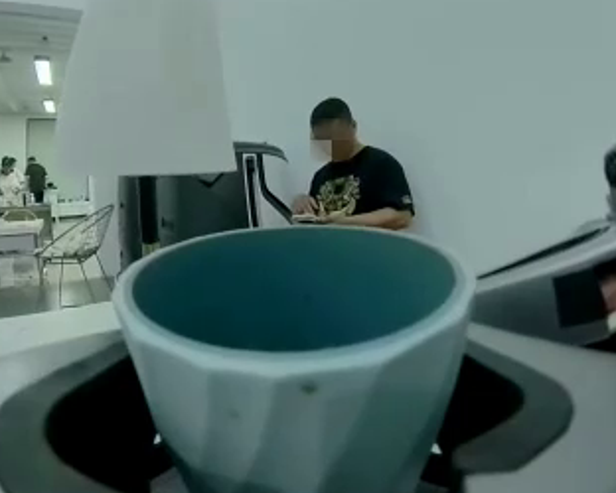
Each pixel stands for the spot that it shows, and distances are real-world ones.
the spot at x=275, y=95–the spot at x=433, y=174 distance: 111.7 cm
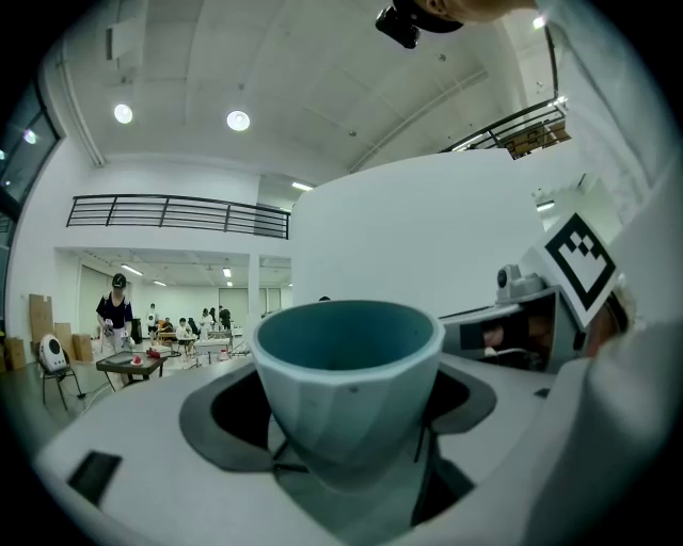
the spot at x=419, y=158–the spot at x=242, y=182 distance: 429.2 cm
